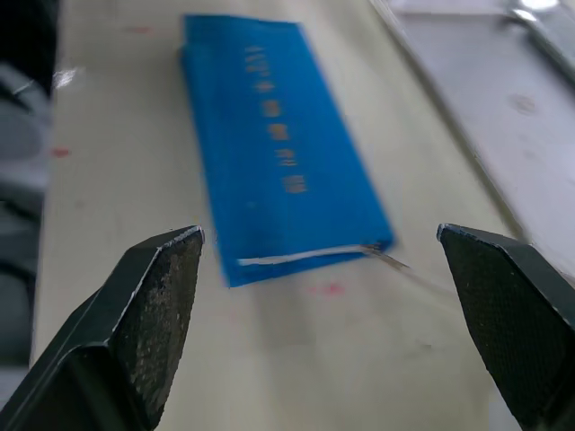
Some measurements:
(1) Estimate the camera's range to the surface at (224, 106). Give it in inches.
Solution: I'd say 7.4 inches.
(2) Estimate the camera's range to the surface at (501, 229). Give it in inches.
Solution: I'd say 7.9 inches.
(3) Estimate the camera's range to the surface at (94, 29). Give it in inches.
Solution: I'd say 9.1 inches.
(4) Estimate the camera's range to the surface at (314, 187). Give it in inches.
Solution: I'd say 6.8 inches.
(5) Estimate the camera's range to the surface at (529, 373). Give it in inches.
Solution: I'd say 2.6 inches.
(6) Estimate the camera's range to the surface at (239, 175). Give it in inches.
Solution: I'd say 6.6 inches.
